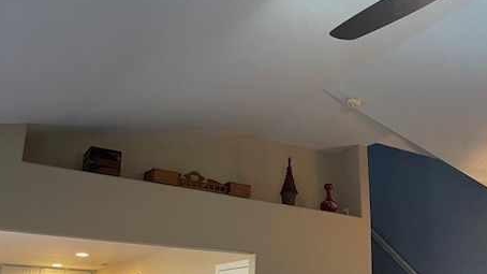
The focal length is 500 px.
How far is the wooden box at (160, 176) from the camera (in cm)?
417.2
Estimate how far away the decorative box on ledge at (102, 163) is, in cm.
394.7
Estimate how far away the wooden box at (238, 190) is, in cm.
457.0
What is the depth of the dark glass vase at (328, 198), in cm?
510.5
